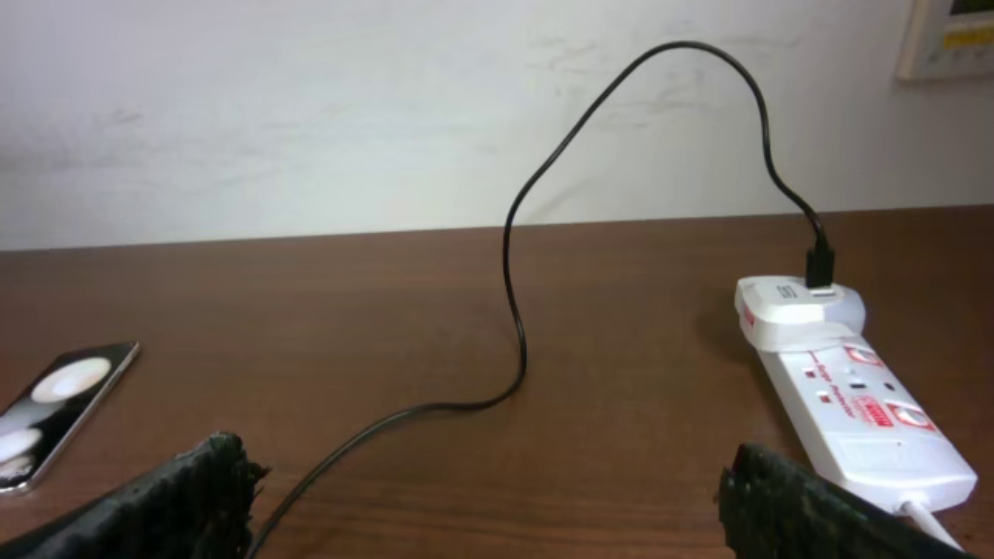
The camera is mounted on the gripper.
> How far is the charger laterally from where the fingertips are?
0.016 m right
> How far is the socket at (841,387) laterally from where the fingertips are?
0.207 m right
> what depth is the socket at
0.298 m
